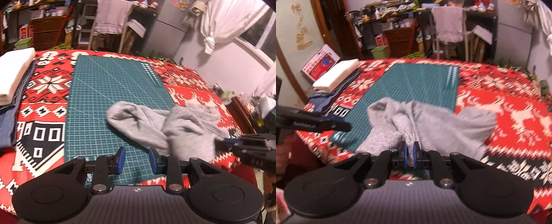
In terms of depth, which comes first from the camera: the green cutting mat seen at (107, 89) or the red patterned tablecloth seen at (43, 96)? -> the red patterned tablecloth
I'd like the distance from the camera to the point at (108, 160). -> 10.3 cm
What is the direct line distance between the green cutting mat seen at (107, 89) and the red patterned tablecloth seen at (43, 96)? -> 17.0 cm
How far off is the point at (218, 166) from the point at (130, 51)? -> 185.9 cm
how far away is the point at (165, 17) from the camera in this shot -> 122.8 cm
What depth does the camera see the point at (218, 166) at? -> 27.8 cm
